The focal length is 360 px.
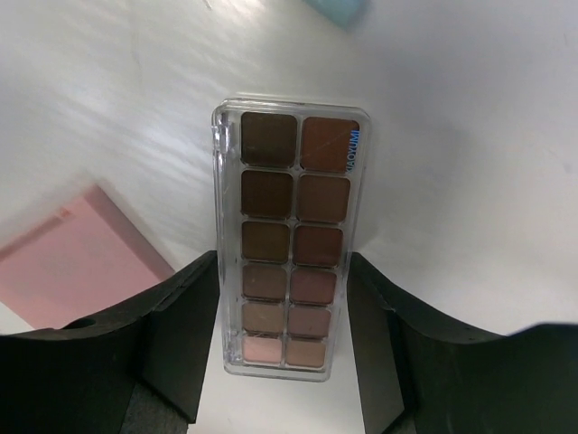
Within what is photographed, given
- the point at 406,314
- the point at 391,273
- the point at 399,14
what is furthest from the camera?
the point at 391,273

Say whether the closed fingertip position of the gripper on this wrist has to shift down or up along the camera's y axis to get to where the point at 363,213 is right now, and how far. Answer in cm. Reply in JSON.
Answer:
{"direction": "up", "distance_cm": 1.9}

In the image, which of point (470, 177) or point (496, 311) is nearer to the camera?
point (470, 177)

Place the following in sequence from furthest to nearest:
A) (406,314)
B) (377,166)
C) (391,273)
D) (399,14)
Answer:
(391,273) > (377,166) > (399,14) > (406,314)

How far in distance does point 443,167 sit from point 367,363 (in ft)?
0.240

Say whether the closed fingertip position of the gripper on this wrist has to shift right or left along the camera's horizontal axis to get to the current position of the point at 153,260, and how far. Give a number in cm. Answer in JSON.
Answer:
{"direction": "left", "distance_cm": 5.5}

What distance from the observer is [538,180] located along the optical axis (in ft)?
0.423

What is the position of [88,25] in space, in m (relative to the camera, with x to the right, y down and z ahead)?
(-0.066, -0.059, 0.110)

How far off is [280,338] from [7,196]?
0.418ft

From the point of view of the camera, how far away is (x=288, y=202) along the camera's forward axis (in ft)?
0.425

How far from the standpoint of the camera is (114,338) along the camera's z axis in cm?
6.3

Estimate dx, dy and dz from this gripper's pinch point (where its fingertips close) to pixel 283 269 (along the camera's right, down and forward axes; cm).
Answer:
(0.0, 0.3, -0.5)

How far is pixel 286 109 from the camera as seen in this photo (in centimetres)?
11.6

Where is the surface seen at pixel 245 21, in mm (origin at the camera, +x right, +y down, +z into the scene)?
(-16, -59, 108)

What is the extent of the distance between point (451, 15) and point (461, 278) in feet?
0.333

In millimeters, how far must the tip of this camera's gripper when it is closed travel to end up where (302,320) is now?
29

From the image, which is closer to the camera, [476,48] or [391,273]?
[476,48]

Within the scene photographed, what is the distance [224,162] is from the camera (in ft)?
0.408

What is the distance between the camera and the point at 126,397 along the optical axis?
2.69 inches

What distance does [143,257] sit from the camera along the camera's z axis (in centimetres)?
14.8

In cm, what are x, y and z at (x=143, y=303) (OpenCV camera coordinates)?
(-3.9, 2.3, 9.0)

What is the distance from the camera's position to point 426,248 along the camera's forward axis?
14.5cm

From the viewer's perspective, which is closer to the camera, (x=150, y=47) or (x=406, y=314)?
(x=406, y=314)

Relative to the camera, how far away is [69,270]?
15.2 centimetres

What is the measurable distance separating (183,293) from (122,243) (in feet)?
0.196

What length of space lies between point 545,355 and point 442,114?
0.101 meters

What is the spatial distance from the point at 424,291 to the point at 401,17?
0.109 metres
